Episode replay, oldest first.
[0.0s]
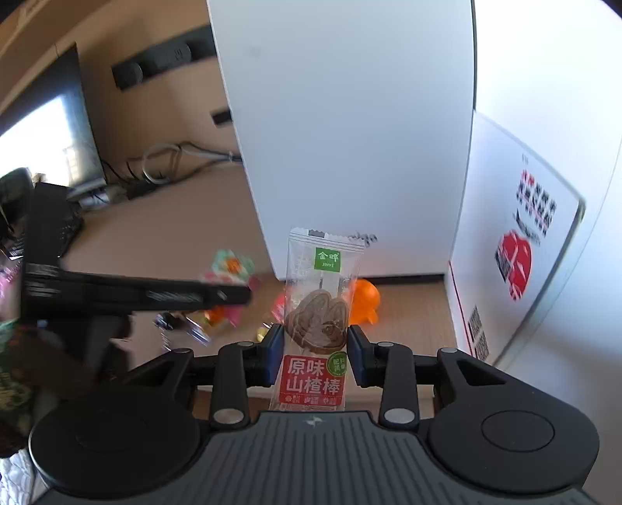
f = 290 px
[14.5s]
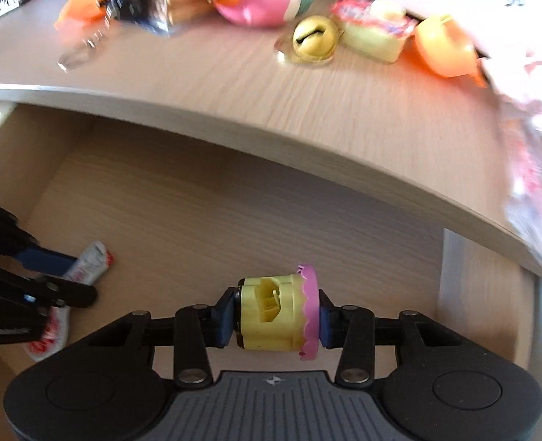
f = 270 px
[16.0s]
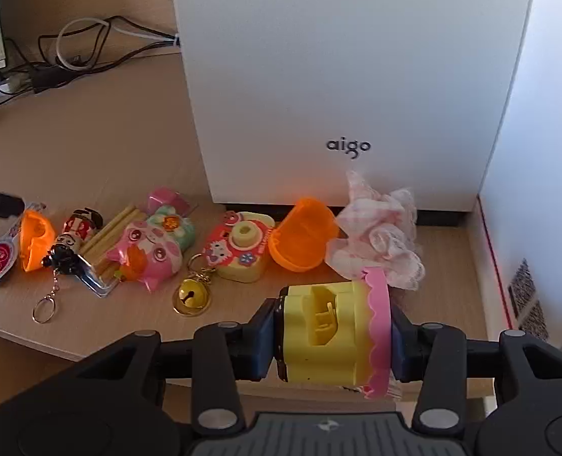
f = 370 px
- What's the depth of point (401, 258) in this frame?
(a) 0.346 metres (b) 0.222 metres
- (b) 0.222 metres
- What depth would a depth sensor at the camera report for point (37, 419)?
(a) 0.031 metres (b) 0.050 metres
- (b) 0.050 metres
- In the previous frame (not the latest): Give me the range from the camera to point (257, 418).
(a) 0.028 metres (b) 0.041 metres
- (b) 0.041 metres
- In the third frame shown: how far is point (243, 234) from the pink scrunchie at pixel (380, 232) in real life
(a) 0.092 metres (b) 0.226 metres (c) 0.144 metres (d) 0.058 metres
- (a) 0.092 metres
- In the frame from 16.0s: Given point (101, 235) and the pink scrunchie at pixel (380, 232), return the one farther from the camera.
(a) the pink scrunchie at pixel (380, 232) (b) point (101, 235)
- (b) point (101, 235)
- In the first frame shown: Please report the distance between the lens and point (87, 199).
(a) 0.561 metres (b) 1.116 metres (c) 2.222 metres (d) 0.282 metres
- (a) 0.561 metres
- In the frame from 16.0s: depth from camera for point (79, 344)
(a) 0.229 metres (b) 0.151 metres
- (a) 0.229 metres
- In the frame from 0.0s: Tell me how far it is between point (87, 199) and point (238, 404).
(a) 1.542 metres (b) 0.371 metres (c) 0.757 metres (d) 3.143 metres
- (c) 0.757 metres
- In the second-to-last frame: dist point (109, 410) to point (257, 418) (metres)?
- 0.029 metres
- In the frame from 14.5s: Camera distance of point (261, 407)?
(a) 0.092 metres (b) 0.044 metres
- (b) 0.044 metres
